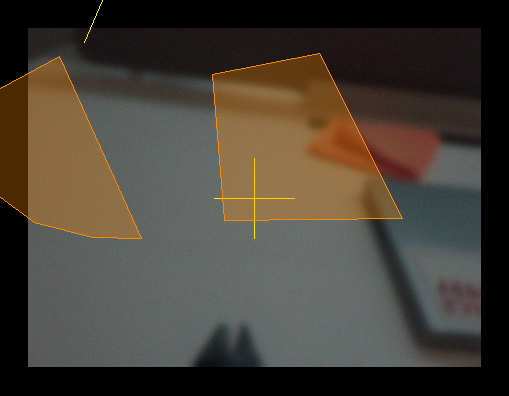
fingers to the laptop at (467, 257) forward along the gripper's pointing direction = 0.230 m
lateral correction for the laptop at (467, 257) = Right
